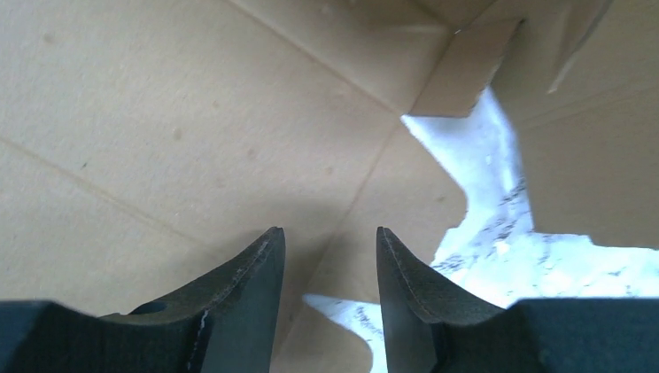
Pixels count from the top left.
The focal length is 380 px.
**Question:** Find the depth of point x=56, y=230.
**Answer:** 143 millimetres

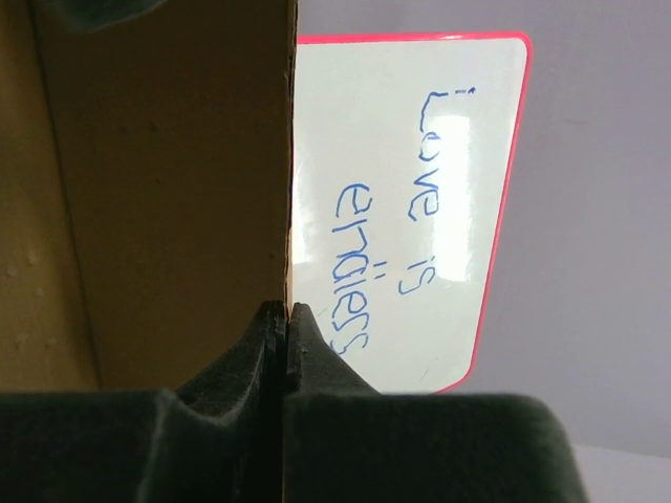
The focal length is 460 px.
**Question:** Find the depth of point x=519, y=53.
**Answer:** 432 millimetres

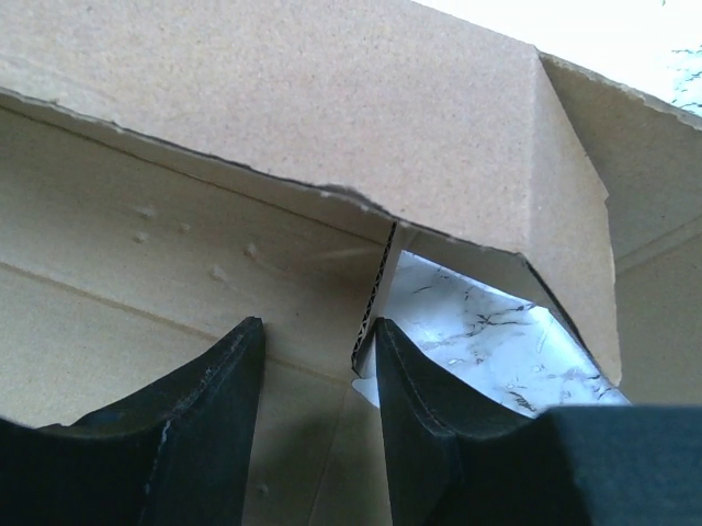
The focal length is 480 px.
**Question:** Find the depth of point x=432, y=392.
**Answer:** 87 millimetres

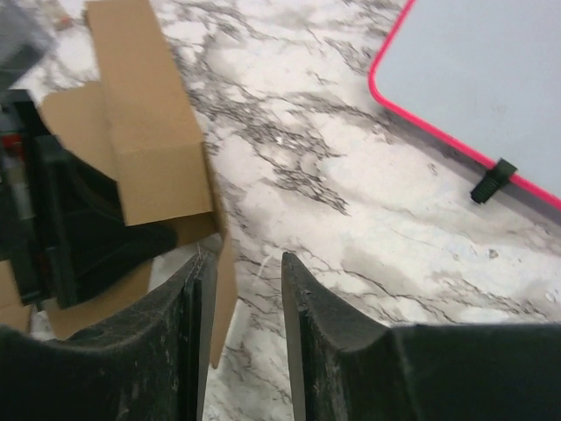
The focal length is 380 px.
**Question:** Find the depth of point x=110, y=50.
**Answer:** 246 millimetres

